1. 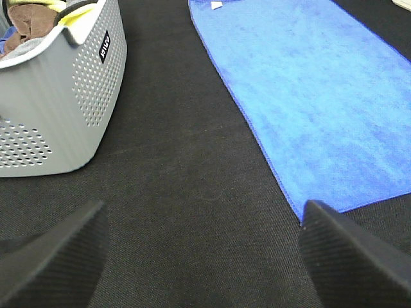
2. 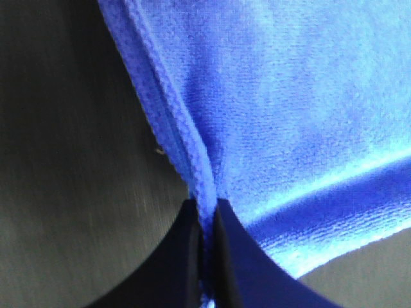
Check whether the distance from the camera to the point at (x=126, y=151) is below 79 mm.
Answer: no
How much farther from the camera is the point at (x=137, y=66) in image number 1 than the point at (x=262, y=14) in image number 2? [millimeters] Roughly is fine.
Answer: 458 mm
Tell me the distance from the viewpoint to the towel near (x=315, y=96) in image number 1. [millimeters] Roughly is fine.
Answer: about 527 mm
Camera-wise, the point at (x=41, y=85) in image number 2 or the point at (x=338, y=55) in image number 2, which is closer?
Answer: the point at (x=41, y=85) in image number 2
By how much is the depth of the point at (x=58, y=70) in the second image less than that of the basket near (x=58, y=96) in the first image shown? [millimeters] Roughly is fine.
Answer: 227 mm
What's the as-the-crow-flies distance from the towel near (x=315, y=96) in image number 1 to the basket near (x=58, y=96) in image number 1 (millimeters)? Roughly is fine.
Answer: about 387 mm
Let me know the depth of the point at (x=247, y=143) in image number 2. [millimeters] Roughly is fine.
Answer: about 147 mm
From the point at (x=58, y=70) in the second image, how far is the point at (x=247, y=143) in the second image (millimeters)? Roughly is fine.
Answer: about 84 mm
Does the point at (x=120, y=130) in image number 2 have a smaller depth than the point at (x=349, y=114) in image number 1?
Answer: yes
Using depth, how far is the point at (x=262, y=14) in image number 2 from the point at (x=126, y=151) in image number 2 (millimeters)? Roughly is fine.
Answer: about 85 mm
